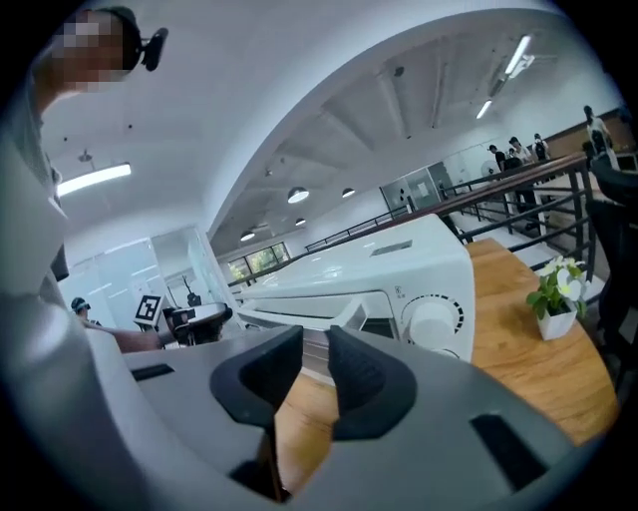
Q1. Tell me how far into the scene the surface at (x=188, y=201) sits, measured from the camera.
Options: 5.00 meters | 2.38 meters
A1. 2.38 meters

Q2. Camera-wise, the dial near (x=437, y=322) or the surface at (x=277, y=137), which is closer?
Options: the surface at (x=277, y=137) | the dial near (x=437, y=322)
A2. the dial near (x=437, y=322)

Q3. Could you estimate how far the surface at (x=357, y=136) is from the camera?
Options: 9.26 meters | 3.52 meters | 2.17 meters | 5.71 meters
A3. 3.52 meters

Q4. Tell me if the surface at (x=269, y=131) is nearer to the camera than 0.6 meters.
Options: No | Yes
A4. No

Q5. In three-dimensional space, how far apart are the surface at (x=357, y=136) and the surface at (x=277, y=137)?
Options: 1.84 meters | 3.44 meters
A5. 3.44 meters

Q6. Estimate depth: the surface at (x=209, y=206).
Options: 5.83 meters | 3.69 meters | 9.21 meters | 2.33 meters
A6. 2.33 meters

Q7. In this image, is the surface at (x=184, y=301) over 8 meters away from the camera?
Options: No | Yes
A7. No

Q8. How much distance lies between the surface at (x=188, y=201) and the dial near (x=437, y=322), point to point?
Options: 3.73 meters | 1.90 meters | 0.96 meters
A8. 3.73 meters

